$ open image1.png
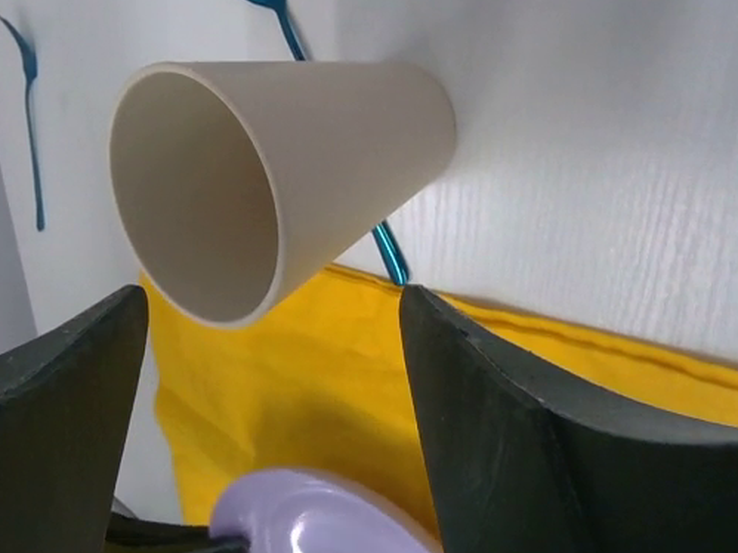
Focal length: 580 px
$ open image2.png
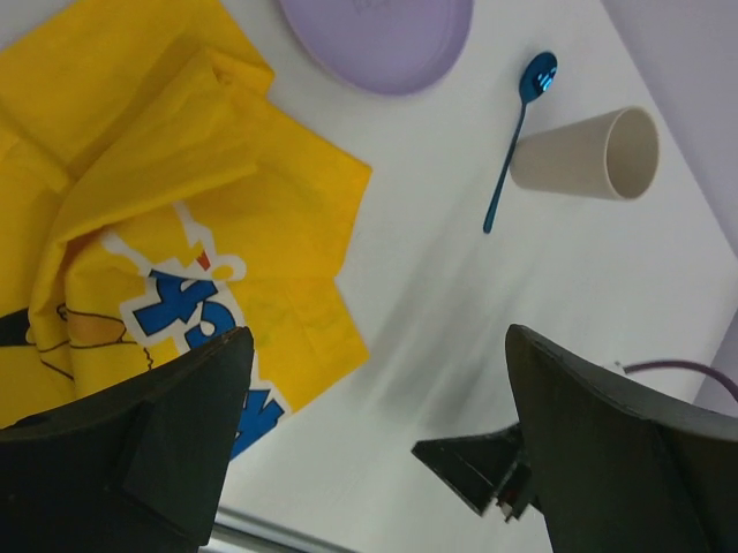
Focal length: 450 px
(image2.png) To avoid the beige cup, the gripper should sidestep left.
